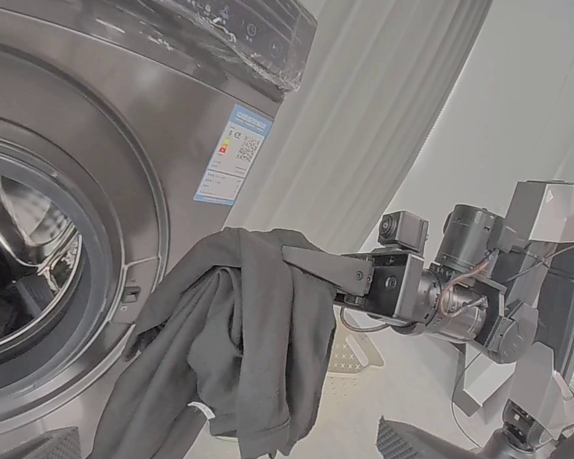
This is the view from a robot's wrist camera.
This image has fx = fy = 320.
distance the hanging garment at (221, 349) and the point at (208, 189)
~19.0 cm
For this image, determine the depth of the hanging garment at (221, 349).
~20.9 cm
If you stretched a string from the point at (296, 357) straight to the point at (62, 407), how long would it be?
~37.5 cm
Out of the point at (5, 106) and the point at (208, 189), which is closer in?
the point at (5, 106)
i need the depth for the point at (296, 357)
~21.9 cm
